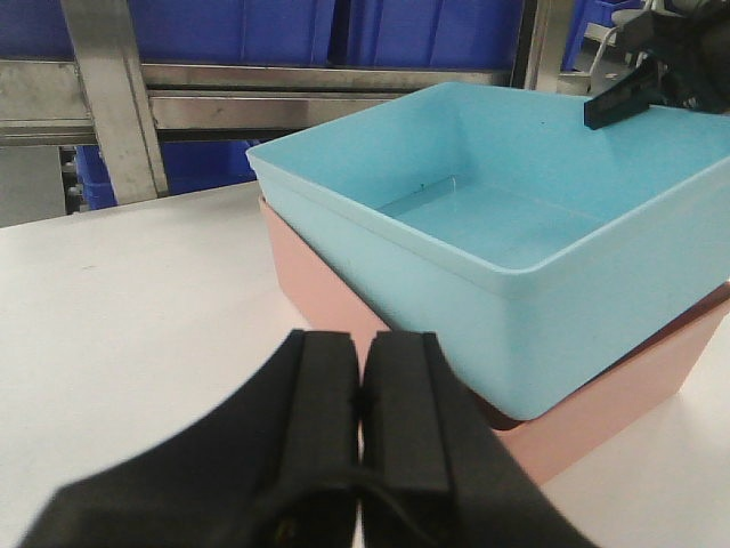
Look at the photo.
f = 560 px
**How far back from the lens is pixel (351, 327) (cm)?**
About 37.0 cm.

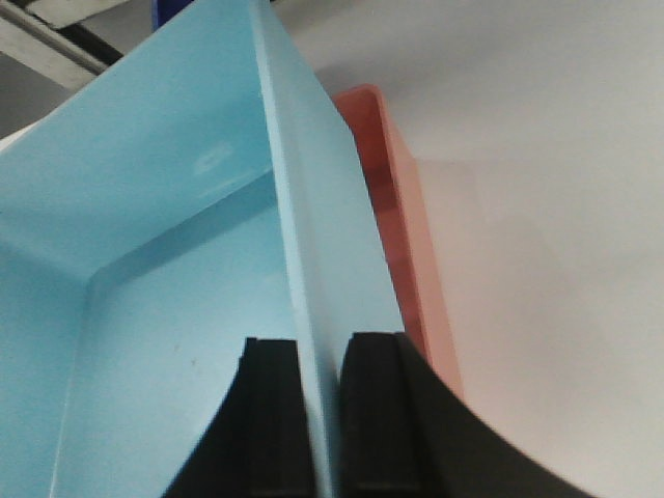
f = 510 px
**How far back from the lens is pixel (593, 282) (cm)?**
About 31.3 cm.

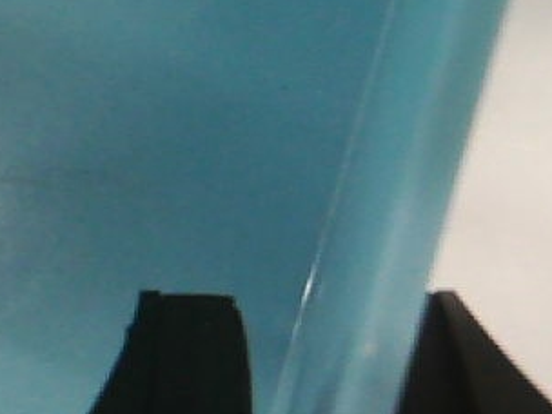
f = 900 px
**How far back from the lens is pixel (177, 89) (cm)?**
About 20.3 cm.

